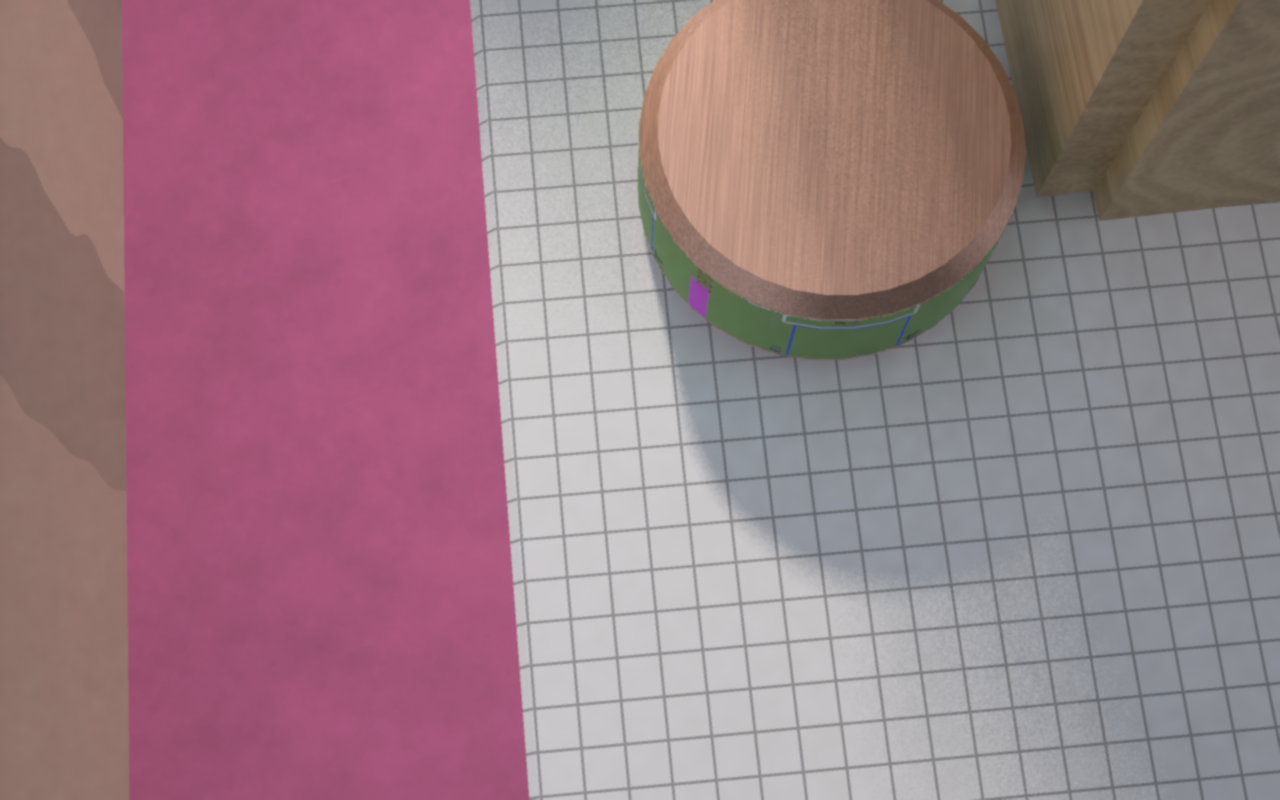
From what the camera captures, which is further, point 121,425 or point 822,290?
point 121,425

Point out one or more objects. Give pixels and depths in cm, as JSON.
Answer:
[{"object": "can", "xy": [827, 169], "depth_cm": 39.3}]

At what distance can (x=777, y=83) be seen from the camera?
0.399 m

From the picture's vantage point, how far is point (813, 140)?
1.295ft

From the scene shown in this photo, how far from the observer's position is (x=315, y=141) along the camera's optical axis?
140.2 centimetres

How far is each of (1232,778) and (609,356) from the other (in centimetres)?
16.4

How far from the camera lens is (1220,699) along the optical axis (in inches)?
15.52

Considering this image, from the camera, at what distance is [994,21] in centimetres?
44.3

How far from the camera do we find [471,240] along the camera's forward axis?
4.524 feet

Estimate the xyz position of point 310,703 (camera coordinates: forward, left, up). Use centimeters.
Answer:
(127.2, 23.1, -21.2)

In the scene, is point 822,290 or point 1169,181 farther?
point 1169,181

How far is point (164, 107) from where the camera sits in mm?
1409

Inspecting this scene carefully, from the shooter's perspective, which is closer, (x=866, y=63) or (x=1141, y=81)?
(x=1141, y=81)

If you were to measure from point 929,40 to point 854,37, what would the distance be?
1.7 centimetres

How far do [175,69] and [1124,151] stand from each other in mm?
1137

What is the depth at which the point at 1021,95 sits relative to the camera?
429 mm

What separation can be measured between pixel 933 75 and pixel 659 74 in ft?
0.198

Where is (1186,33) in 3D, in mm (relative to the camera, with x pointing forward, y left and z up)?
(355, -107, 72)
